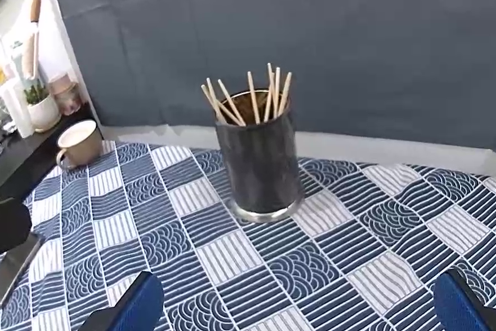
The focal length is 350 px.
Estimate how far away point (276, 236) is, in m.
0.48
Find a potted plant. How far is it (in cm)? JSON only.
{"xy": [43, 107], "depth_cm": 66.6}
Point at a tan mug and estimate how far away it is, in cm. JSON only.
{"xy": [80, 142], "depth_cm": 63.0}
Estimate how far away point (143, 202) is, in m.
0.56
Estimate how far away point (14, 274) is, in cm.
43.0
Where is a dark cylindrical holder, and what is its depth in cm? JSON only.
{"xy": [259, 153], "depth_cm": 43.8}
